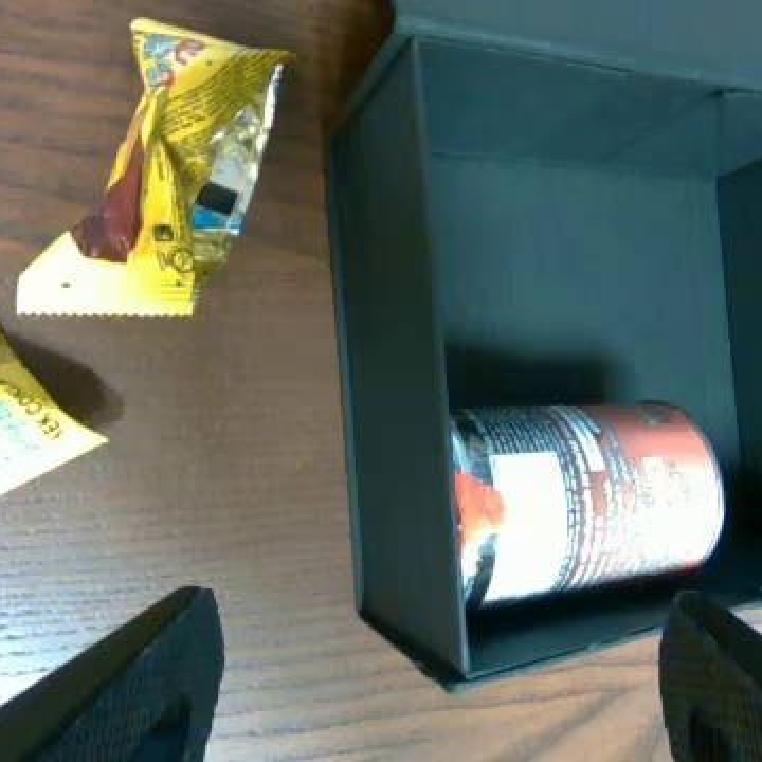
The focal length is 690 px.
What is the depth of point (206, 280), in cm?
24.1
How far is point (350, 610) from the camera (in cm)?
25.2
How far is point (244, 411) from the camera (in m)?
0.243
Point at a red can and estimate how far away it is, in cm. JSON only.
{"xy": [589, 485], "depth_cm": 21.5}
